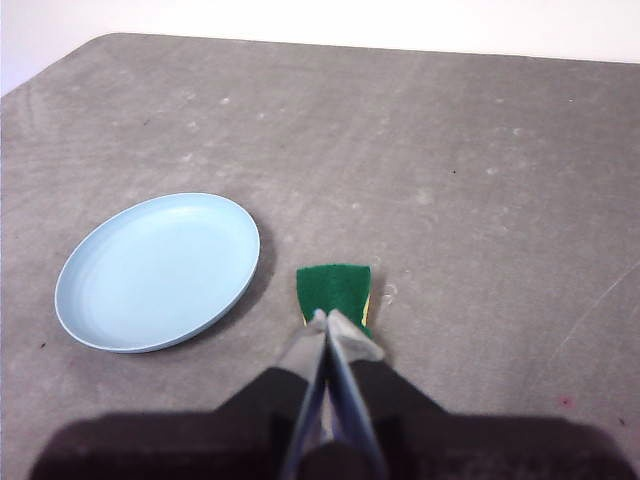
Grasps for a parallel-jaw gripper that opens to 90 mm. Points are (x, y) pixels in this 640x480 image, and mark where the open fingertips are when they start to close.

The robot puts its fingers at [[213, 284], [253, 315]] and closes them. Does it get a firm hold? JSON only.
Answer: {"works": true}

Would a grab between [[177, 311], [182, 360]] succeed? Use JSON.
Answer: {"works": true}

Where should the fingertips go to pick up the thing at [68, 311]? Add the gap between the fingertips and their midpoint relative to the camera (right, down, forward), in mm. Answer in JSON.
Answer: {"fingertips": [[150, 313], [168, 365]], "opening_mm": 64, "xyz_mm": [-153, 90, 409]}

